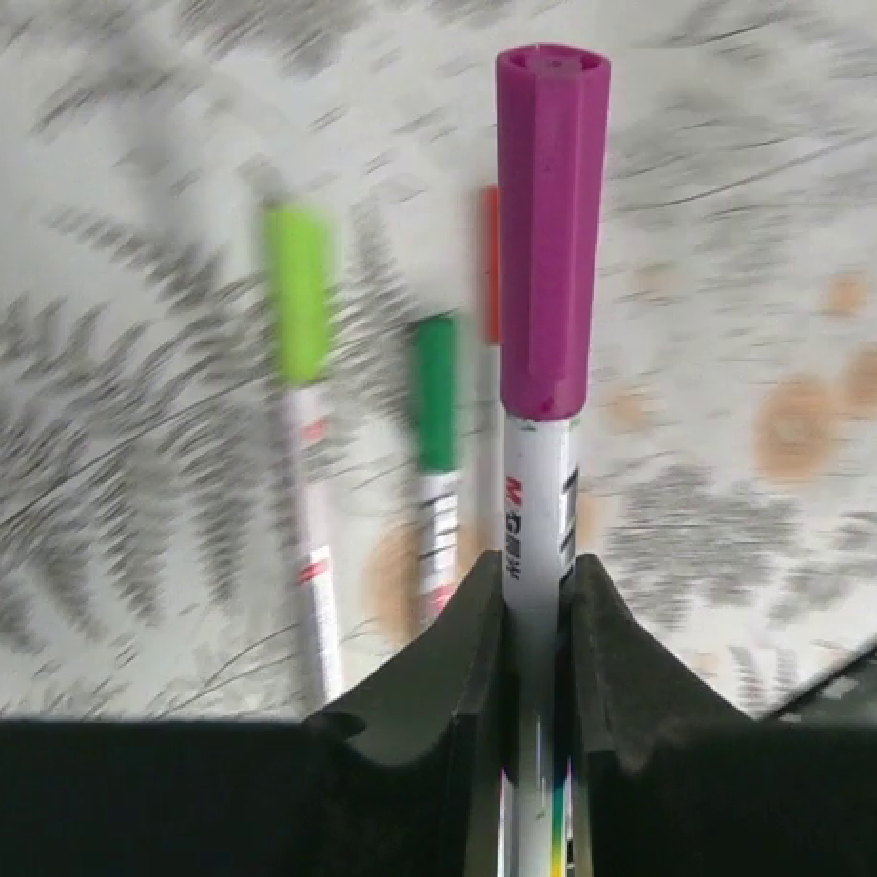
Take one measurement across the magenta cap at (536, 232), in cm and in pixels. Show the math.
Real span: about 1.1 cm
Edges: (501, 232), (598, 232)
Apparent span = 598 - 501 = 97 px
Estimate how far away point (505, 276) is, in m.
0.093
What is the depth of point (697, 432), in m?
0.279
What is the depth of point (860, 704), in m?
0.354
